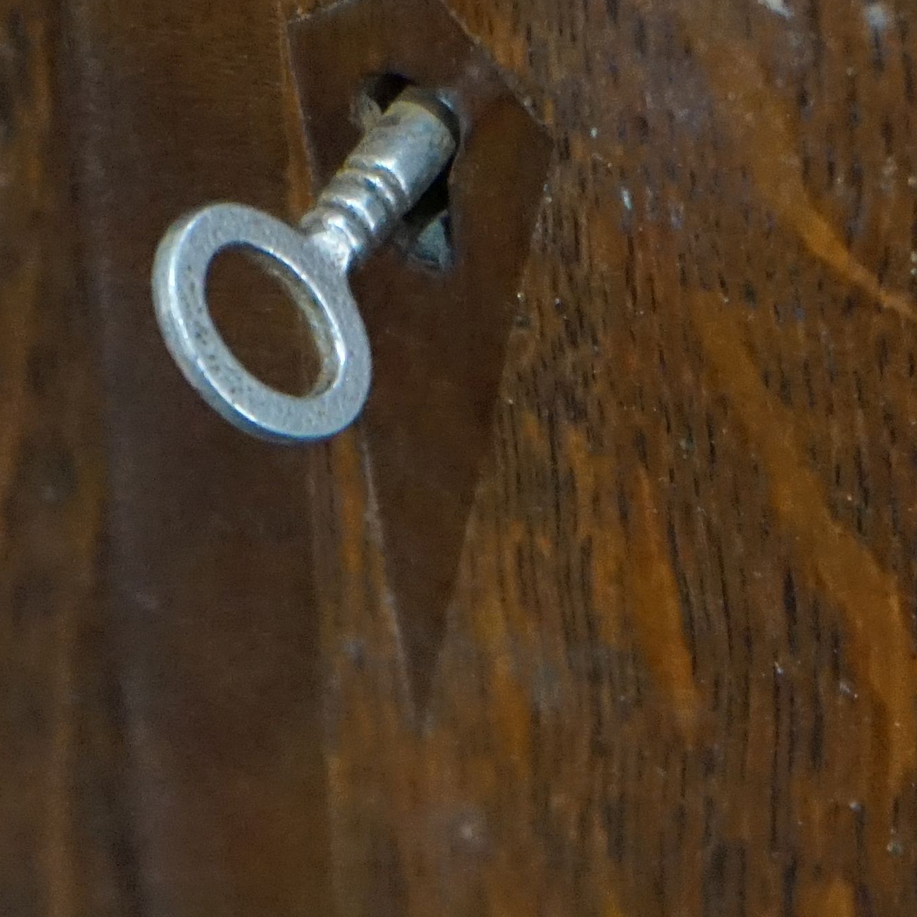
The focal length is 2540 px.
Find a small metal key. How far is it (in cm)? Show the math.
Pixel: (303, 273)
Opposite edges: (209, 400), (435, 100)
Apparent size = sqrt((435 - 209)^2 + (400 - 100)^2) = 376 px
True size ≈ 2.6 cm
Distance = focal length * true size / apparent size = 2540 * 2.6 / 376 = 17.6 cm
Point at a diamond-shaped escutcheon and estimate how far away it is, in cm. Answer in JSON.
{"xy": [427, 281], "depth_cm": 18.9}
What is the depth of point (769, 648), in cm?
18.4
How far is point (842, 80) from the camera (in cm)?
16.7
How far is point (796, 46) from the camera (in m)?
0.168
